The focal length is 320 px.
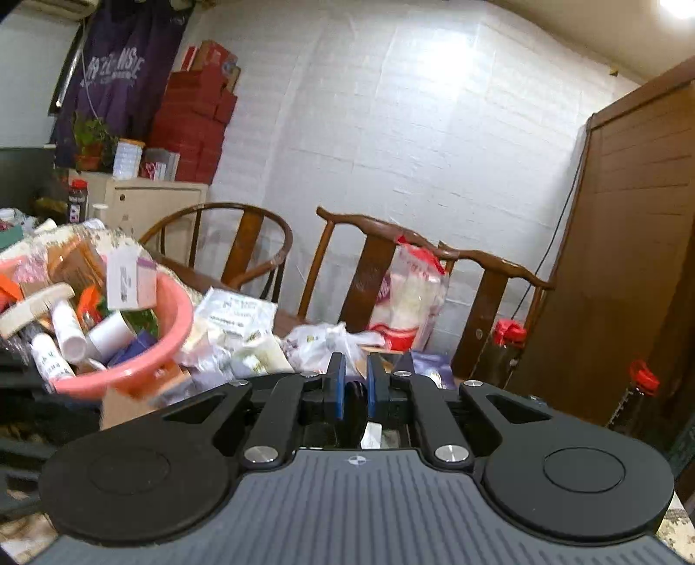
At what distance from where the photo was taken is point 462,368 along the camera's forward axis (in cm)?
118.8

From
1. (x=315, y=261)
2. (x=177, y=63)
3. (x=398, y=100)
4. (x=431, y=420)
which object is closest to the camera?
(x=431, y=420)

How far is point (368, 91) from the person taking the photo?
1292 millimetres

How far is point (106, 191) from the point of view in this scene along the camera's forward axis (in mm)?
928

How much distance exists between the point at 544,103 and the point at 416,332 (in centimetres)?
134.1

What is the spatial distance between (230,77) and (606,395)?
207.7 cm

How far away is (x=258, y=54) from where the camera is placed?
1399 millimetres

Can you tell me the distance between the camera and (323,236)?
1112 mm

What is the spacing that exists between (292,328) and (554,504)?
0.62 metres

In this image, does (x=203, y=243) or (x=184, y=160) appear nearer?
(x=184, y=160)

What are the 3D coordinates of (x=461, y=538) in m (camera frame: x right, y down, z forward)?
(0.015, 0.038, 0.035)

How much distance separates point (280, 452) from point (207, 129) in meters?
1.71

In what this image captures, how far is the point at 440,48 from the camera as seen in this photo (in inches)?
45.50

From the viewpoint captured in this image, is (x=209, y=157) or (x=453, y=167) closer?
(x=453, y=167)

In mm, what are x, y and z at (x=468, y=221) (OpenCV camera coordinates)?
(475, -261, 1331)

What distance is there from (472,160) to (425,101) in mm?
324

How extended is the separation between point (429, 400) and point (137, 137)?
1845 mm

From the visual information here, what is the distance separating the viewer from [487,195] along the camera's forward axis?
4.242 feet

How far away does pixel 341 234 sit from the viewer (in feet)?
4.76

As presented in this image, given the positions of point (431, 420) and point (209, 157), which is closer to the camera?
point (431, 420)

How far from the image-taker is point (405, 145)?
1300 millimetres

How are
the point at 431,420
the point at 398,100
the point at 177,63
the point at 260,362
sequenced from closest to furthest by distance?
the point at 431,420 < the point at 260,362 < the point at 398,100 < the point at 177,63

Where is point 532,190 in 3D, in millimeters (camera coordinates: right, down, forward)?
(777, -404, 1256)
